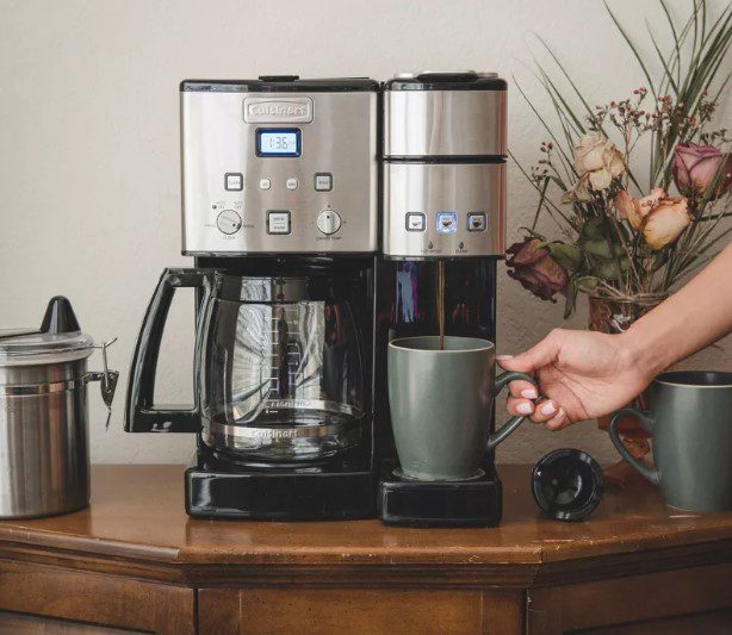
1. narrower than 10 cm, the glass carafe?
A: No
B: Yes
A
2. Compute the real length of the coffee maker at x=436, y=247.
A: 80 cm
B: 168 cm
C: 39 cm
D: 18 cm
C
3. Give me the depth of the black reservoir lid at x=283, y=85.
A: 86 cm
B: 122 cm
B
